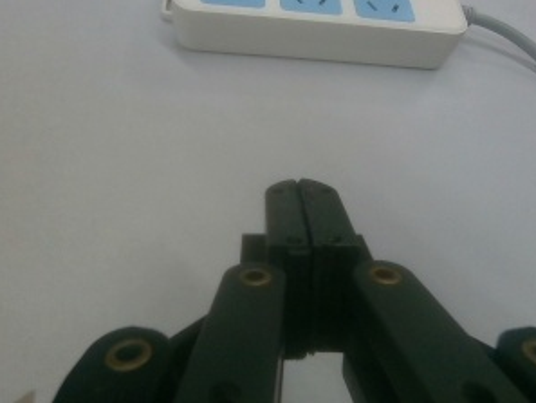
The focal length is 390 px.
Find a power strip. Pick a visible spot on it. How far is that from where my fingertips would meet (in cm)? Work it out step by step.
Where the fingertips would meet: pixel (293, 208), depth ~ 11.2 cm
Power strip: pixel (376, 17), depth ~ 21.6 cm
Forward = object depth - fingertip depth = 21.6 - 11.2 = 10.4 cm
Right of the fingertips ~ 5.4 cm
Down from the fingertips ~ -10.0 cm
Total distance = sqrt(forward**2 + right**2 + down**2) = sqrt(10.4**2 + 5.4**2 + (-10.0)**2) = 15.4 cm
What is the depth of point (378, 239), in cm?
18.4
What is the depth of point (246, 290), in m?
0.07
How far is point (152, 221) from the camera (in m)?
0.17
